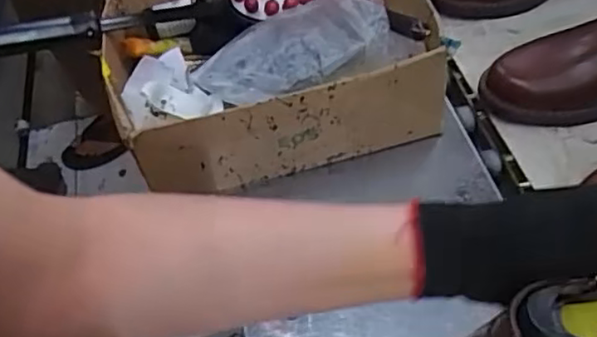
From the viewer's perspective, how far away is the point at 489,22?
0.701 meters

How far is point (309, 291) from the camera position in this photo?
342mm

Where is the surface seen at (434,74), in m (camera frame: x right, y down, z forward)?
(0.108, -0.075, 0.528)

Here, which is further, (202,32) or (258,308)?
(202,32)

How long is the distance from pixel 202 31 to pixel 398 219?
34.5cm

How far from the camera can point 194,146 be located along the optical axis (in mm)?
516

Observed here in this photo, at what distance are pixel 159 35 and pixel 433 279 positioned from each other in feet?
1.246

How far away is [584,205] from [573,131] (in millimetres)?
320

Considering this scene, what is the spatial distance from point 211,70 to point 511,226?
0.294m

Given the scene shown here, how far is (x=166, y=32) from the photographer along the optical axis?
1.986 feet

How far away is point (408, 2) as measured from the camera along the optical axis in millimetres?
578

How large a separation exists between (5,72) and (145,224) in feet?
3.367

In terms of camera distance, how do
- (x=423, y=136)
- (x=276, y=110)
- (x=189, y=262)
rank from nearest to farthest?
1. (x=189, y=262)
2. (x=276, y=110)
3. (x=423, y=136)

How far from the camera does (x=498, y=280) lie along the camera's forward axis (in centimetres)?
34.2

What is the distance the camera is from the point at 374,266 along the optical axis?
0.333 m

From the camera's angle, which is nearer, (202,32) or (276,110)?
(276,110)

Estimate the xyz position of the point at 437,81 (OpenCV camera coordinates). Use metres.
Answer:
(0.112, -0.071, 0.535)

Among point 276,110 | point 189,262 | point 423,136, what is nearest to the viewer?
point 189,262

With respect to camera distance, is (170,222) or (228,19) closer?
(170,222)

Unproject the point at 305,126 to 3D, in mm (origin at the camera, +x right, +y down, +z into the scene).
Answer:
(6, -34, 524)

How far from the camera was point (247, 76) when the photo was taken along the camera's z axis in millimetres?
540

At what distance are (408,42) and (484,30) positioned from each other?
19.4 centimetres

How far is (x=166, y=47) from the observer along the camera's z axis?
0.601 meters
